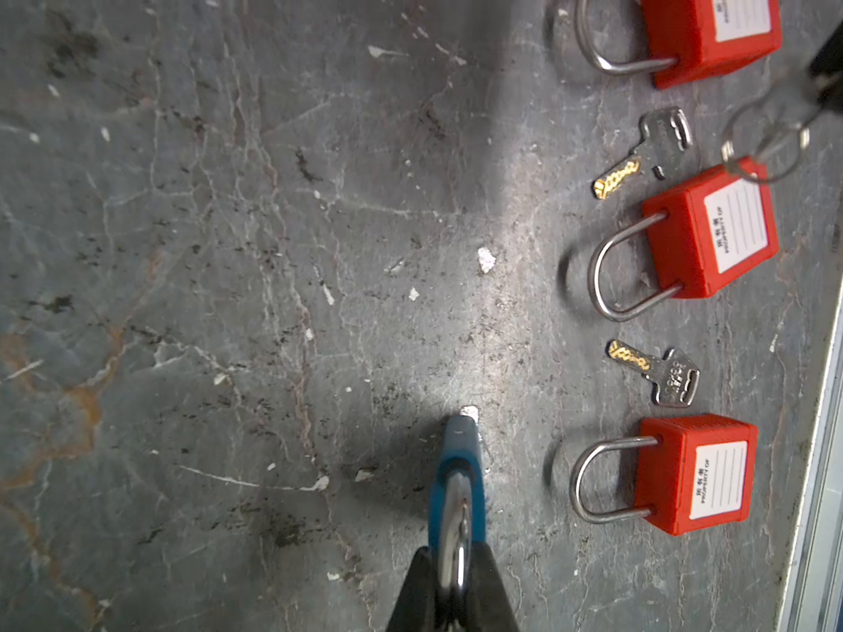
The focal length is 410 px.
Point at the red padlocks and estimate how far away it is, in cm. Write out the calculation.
Location: (707, 230)
Edges: (657, 196), (706, 297)
Apparent size = sqrt((706 - 657)**2 + (297 - 196)**2) = 112 px
Real size ~ 3.9 cm
Distance = focal length * real size / apparent size = 410 * 3.9 / 112 = 14.3 cm
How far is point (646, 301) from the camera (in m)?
0.150
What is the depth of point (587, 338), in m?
0.155
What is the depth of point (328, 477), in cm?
12.2
